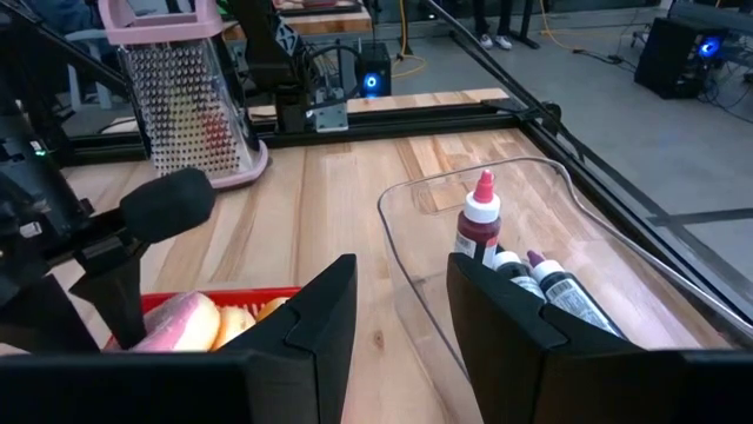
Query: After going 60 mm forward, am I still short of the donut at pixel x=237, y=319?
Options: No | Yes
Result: Yes
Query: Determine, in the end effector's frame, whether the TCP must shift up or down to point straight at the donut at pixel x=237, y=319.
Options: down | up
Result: down
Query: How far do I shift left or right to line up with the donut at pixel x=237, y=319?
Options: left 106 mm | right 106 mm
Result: left 106 mm
